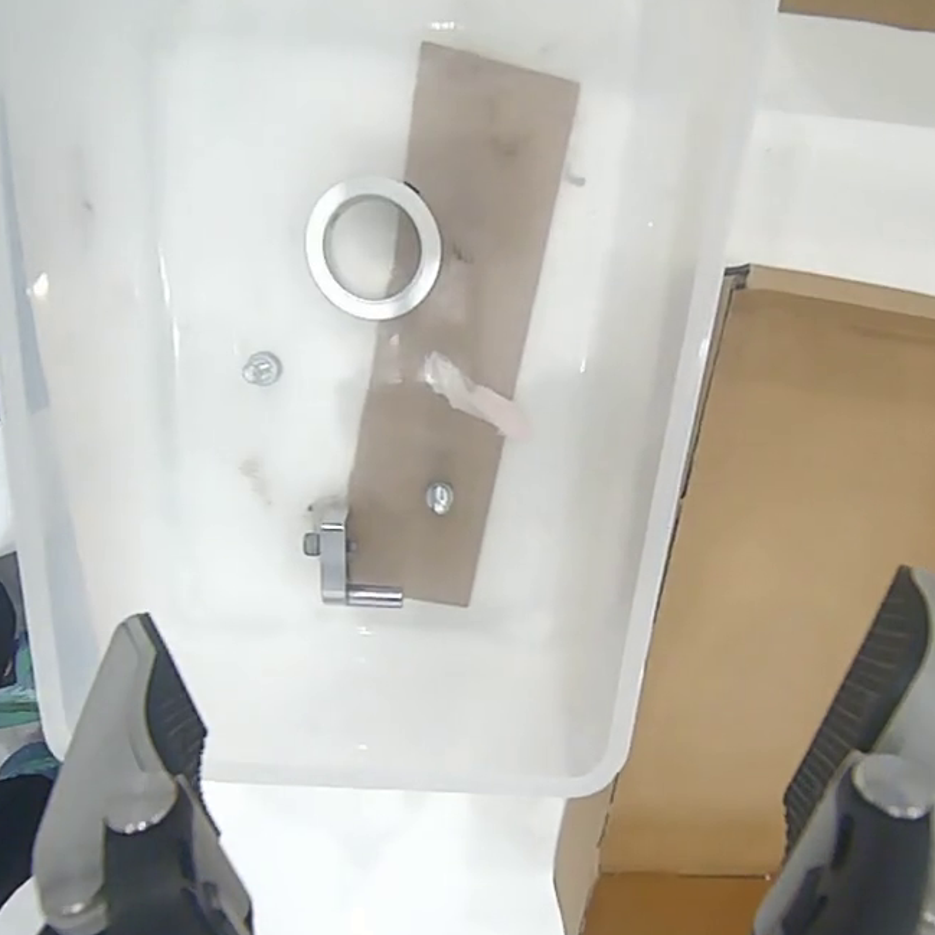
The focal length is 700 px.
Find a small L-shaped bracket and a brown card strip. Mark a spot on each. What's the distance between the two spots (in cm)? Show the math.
Small L-shaped bracket: at (336, 565), depth ≈ 28.2 cm
Brown card strip: at (471, 323), depth ≈ 27.6 cm
Gap across the image ≈ 11.1 cm
Depth gap = 28.2 - 27.6 = 0.6 cm
Distance = √(gap across the image² + depth gap²) = √(11.1² + 0.6²) = 11.1 cm
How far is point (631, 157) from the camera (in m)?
0.26
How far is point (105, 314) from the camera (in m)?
0.25
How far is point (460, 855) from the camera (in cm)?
37.7
